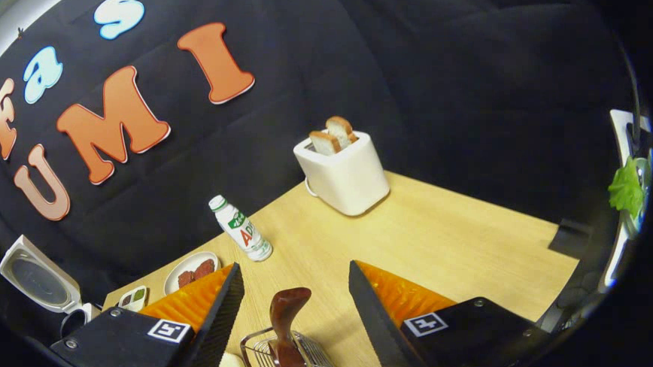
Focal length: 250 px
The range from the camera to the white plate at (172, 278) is fifty-six centimetres.
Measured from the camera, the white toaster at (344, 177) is forty-seven centimetres away.
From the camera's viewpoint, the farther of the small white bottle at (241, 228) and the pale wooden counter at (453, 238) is the small white bottle.
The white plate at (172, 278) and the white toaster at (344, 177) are fifty-nine centimetres apart.
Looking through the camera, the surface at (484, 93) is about fifty-five centimetres away.
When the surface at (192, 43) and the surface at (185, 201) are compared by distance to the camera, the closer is the surface at (192, 43).
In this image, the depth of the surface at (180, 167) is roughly sixty-seven centimetres.
